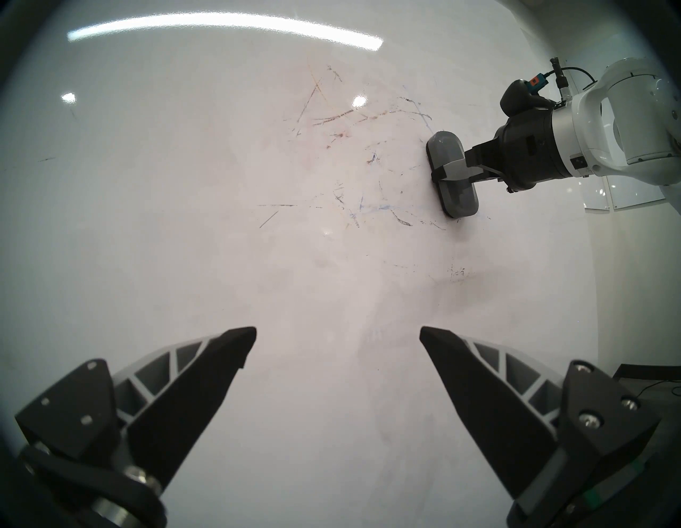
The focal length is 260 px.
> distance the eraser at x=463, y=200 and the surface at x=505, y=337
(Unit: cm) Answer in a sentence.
Going straight from the eraser at x=463, y=200 to the surface at x=505, y=337 covers 22.9 cm.
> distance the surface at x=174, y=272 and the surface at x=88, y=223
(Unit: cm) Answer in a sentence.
Going straight from the surface at x=174, y=272 to the surface at x=88, y=223 covers 9.3 cm.
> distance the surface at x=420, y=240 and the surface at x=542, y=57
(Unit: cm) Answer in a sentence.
Going straight from the surface at x=420, y=240 to the surface at x=542, y=57 covers 96.5 cm.
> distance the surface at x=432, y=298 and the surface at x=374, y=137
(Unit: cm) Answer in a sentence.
Going straight from the surface at x=432, y=298 to the surface at x=374, y=137 covers 22.2 cm.
